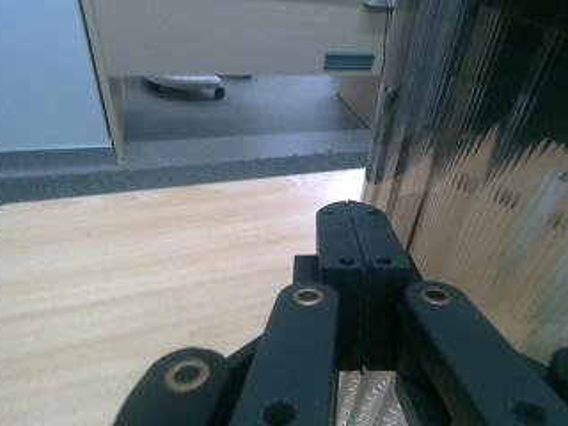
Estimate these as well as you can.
viewer distance to the surface at (36, 398) ... 9 inches
which farther the surface at (352, 110) or the surface at (187, 307) ... the surface at (352, 110)
depth to the surface at (130, 297) ... 12 inches
lens-to-surface at (134, 32) distance ... 49 inches
depth to the surface at (29, 387) ... 10 inches
measured depth of the surface at (180, 263) ... 13 inches
est. distance the surface at (180, 263) to the surface at (29, 387) ... 5 inches
